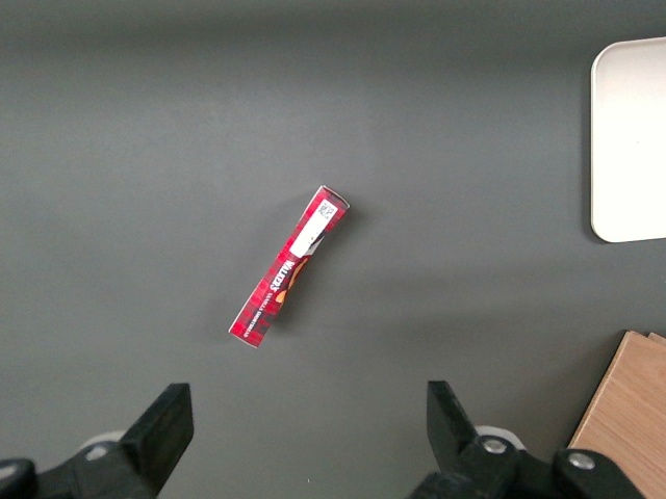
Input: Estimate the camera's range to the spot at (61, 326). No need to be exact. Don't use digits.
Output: fifty-eight centimetres
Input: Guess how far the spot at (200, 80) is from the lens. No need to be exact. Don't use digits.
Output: fifty-three centimetres
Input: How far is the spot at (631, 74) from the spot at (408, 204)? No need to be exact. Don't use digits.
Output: thirty-three centimetres
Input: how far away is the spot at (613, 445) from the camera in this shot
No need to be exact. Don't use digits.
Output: fifty-six centimetres
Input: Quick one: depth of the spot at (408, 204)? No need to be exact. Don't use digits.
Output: fifty-five centimetres
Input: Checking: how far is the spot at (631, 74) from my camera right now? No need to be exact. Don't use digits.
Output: fifty-three centimetres
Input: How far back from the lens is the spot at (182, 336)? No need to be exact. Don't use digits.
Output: fifty-eight centimetres
